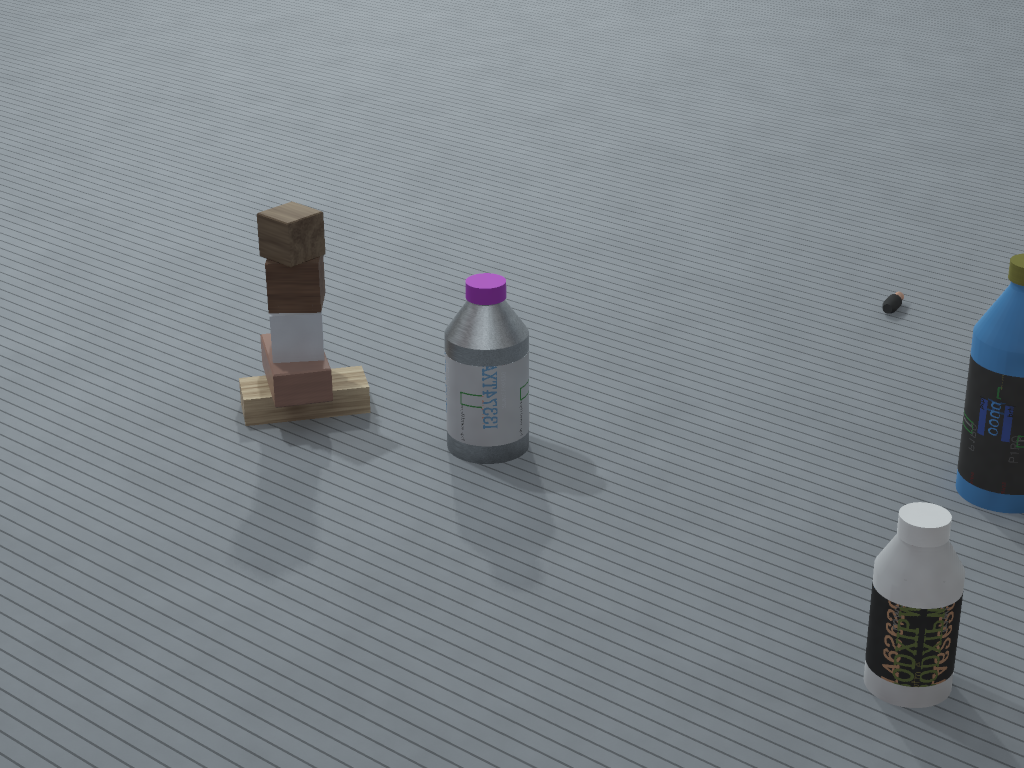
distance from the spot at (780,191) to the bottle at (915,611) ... 3.0ft
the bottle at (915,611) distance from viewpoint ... 3.4ft
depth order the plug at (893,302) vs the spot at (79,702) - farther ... The plug at (893,302)
